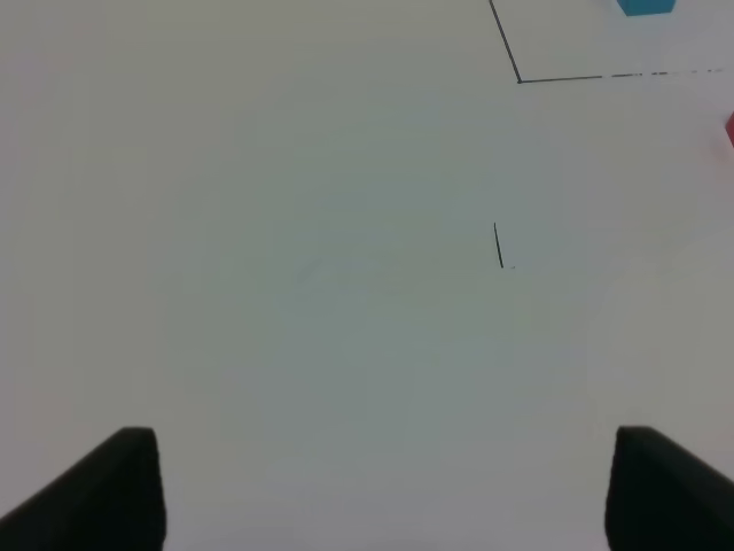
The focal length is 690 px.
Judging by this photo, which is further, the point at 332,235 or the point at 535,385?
the point at 332,235

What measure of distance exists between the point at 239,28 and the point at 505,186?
0.867 feet

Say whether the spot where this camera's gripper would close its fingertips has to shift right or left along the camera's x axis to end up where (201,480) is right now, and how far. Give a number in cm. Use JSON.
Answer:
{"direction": "left", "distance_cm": 8.8}

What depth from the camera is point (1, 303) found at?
402 millimetres

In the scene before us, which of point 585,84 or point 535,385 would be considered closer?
point 535,385

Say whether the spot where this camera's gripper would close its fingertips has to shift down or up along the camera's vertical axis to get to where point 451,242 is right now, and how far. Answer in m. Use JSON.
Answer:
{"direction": "up", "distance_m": 0.054}

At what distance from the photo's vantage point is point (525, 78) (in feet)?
1.793

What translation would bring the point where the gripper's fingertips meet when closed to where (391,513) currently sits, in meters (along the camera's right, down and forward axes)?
(0.005, 0.082, 0.212)

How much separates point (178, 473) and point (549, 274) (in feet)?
0.790

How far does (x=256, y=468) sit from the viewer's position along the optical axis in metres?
0.347

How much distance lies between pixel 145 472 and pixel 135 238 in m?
0.342

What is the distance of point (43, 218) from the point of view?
44.2cm

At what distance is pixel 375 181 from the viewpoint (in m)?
0.472

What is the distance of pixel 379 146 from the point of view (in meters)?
0.494

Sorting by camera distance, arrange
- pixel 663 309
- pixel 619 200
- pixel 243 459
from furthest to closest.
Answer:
pixel 619 200
pixel 663 309
pixel 243 459

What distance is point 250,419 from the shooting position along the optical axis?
363 millimetres

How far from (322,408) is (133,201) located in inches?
7.70

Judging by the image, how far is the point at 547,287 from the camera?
1.382ft

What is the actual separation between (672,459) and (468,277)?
1.028 feet

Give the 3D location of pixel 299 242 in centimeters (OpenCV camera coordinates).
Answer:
(-4.6, -2.3, 43.7)

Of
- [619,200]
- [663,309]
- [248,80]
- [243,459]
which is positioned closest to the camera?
[243,459]

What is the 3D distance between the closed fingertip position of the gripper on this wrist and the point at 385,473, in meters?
0.234

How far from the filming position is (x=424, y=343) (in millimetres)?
394

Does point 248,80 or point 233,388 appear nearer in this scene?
point 233,388

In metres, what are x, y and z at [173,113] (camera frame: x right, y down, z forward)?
(-0.145, -0.121, 0.508)

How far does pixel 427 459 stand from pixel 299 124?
26.7 cm

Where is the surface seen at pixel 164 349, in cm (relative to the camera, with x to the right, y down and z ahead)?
(-11.6, 3.9, 38.7)
